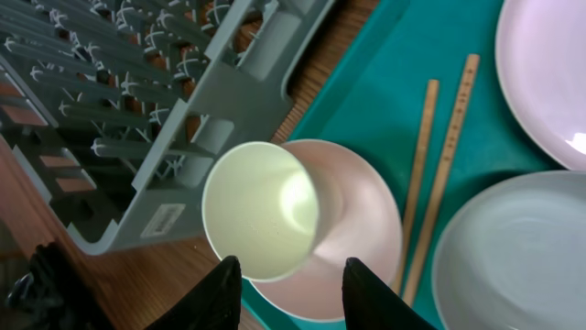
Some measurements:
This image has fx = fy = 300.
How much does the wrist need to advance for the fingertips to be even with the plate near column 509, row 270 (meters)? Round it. 0.07 m
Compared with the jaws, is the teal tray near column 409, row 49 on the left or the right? right
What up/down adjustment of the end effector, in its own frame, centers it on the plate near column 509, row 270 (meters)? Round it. 0.07 m down
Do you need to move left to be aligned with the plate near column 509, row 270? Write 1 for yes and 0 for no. 0
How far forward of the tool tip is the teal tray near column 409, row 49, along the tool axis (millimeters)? 159 mm
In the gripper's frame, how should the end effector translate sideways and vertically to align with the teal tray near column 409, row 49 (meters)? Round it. 0.09 m right / 0.06 m up
